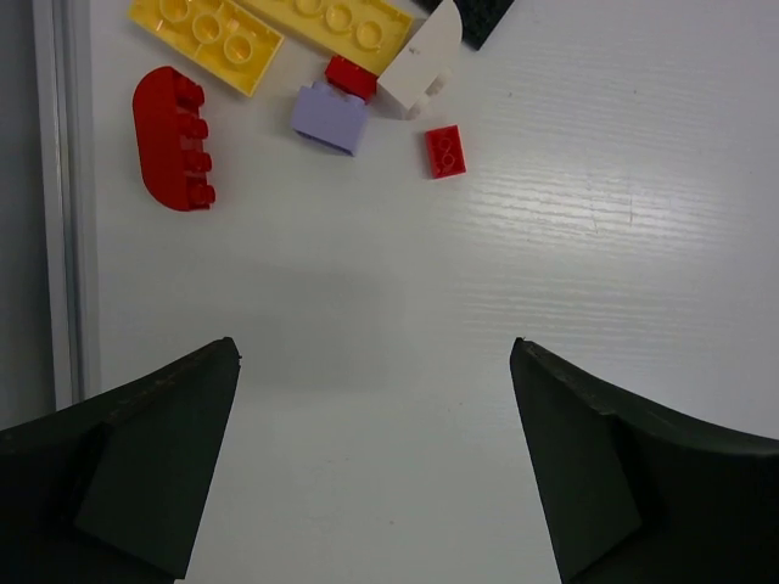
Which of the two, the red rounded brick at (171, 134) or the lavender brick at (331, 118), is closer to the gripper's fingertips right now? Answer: The lavender brick
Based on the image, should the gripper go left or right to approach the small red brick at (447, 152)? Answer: Right
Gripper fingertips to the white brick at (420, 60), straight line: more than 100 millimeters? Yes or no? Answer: Yes
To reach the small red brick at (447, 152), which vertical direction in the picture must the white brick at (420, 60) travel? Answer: Down
